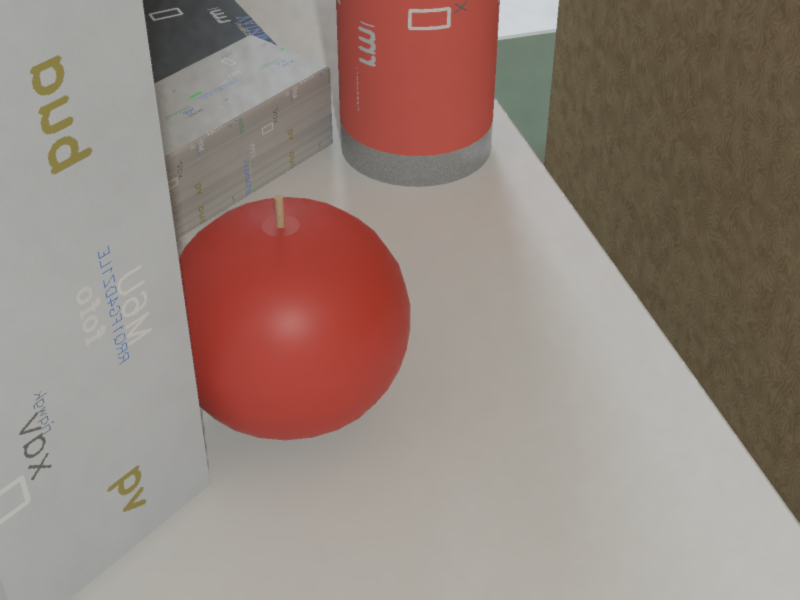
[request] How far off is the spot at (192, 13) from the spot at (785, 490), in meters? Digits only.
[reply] 0.546
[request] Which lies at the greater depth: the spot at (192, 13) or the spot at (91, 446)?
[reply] spot at (192, 13)
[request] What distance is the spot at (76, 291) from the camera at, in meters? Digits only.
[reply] 0.297
